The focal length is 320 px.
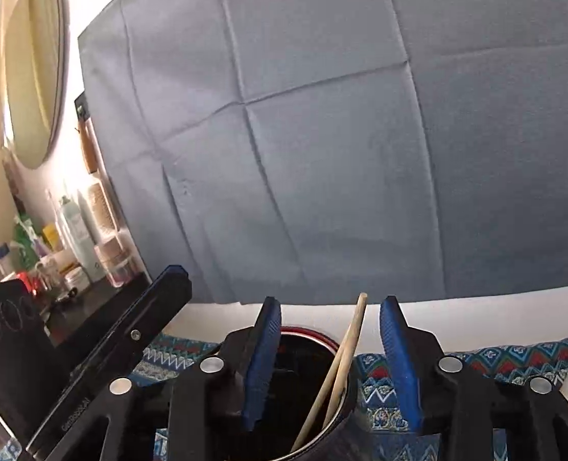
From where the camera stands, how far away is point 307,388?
0.188 metres

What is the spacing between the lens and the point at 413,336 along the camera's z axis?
0.288 ft

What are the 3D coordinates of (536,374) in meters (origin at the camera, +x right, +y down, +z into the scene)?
(0.252, 0.152, 0.218)

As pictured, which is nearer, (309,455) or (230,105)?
(309,455)

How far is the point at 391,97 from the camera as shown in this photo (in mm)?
300

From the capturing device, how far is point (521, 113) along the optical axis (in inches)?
9.51

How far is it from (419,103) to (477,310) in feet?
0.908

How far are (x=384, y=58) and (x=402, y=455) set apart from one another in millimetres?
393

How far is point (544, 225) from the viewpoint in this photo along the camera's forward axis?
27.5 cm

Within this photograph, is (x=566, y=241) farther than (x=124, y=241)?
No

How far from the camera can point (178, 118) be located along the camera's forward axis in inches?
17.04

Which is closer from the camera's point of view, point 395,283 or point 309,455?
point 309,455

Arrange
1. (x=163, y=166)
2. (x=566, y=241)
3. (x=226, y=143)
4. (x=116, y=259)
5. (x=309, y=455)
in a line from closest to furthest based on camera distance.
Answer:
1. (x=309, y=455)
2. (x=566, y=241)
3. (x=226, y=143)
4. (x=163, y=166)
5. (x=116, y=259)

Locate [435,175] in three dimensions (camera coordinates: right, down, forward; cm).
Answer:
(16.6, -6.1, 31.4)

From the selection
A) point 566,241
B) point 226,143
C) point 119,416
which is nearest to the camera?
point 119,416

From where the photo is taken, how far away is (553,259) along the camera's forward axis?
0.929 ft

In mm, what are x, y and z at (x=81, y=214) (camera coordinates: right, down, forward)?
(-527, -39, 690)

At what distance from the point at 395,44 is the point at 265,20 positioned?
159 millimetres

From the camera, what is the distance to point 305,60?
323 millimetres

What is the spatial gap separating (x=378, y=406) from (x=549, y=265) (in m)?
0.273

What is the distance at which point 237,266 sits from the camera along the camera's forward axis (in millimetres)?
504

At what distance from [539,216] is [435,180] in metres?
0.137

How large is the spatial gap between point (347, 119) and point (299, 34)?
0.118 m
